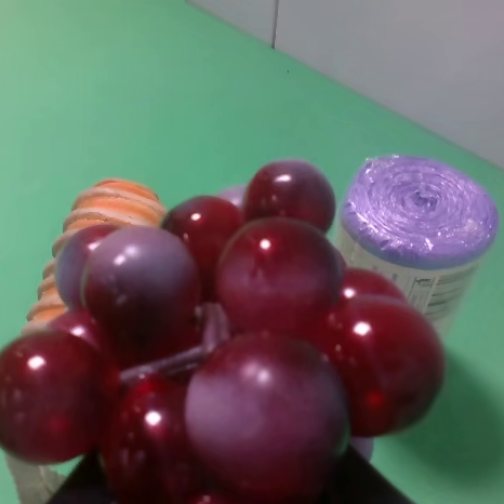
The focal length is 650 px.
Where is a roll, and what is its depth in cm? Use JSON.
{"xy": [419, 226], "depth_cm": 26.3}
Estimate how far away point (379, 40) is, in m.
0.488
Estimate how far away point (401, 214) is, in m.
0.267
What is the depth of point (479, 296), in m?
0.388
